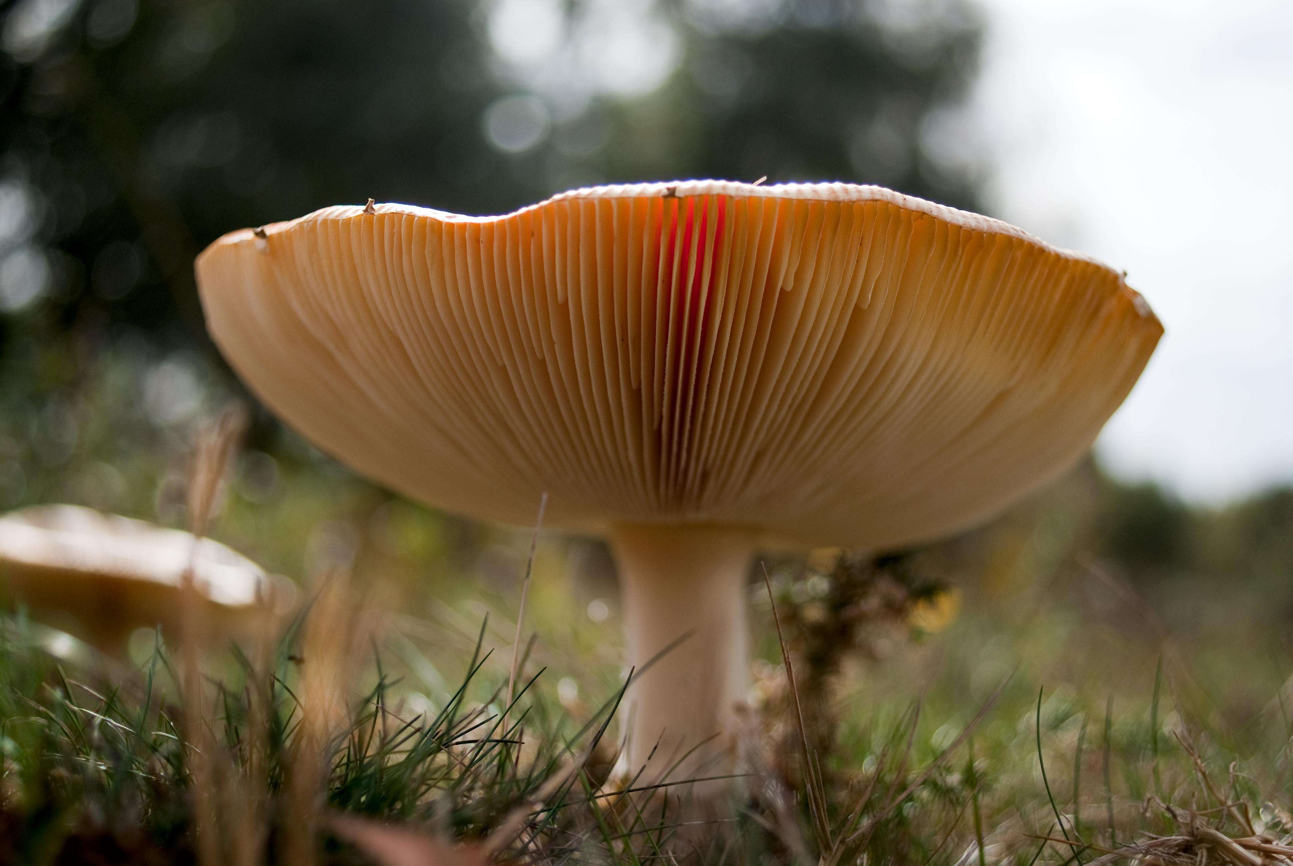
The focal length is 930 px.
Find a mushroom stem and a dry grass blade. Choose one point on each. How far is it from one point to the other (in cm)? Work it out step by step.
Mushroom stem: at (698, 636), depth ≈ 16.5 cm
Dry grass blade: at (803, 733), depth ≈ 12.0 cm
Gap across the image ≈ 1.1 cm
Depth gap = 16.5 - 12.0 = 4.5 cm
Distance = √(gap across the image² + depth gap²) = √(1.1² + 4.5²) = 4.6 cm
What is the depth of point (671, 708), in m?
0.162
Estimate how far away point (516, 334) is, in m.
0.125
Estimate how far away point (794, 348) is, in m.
0.128
